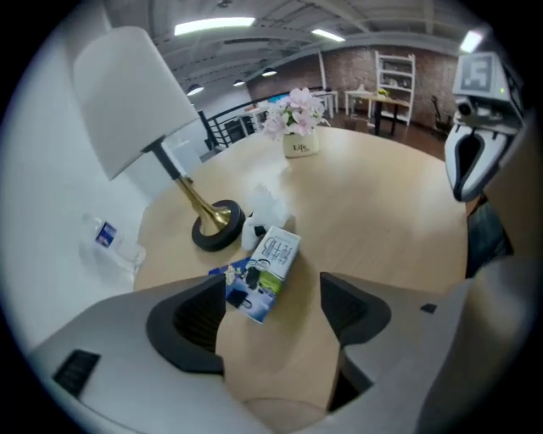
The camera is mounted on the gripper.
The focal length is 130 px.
The crumpled white tissue at (269, 207) closer than the spot at pixel (317, 191)? Write 1 for yes and 0 for no. (Use none if it's out of view.)
Answer:
1
what is the distance from camera to the spot at pixel (156, 194) minus the distance to the spot at pixel (243, 198)
Answer in meters.
Answer:
About 0.409m
